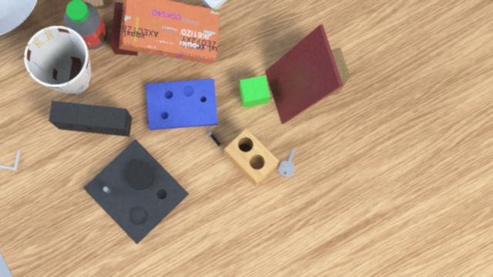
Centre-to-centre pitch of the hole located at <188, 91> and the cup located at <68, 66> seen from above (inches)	7.2
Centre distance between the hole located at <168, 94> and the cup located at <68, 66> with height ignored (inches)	6.1
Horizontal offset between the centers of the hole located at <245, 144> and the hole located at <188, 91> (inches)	5.0
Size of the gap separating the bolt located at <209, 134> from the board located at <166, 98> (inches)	0.3
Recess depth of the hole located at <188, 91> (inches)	0.2
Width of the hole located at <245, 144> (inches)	0.9
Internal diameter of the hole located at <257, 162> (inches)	0.9
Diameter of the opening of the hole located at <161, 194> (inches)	0.6
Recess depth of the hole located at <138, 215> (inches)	0.2
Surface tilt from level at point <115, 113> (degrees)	0
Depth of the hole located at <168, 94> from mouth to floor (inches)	0.4
